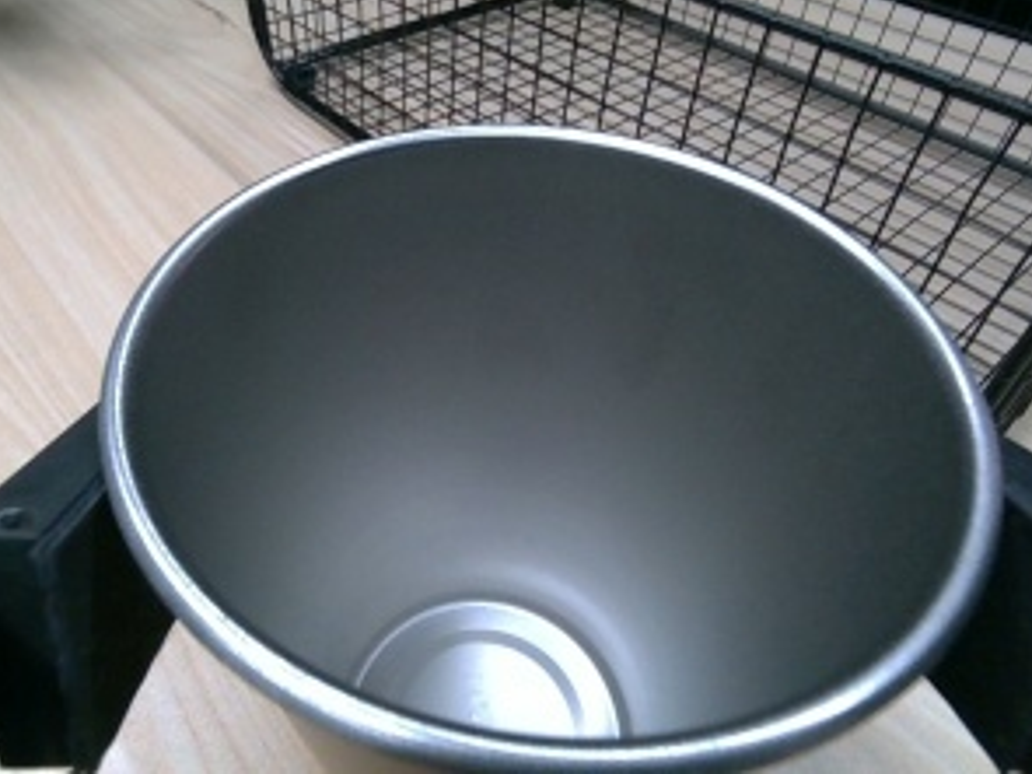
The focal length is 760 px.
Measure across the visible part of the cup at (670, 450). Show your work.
Actual span: about 7.7 cm
Opposite edges: (103, 450), (998, 450)
Span in pixels = 998 - 103 = 895 px
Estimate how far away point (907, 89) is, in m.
0.367
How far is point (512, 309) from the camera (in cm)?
11.3
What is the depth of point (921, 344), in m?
0.075
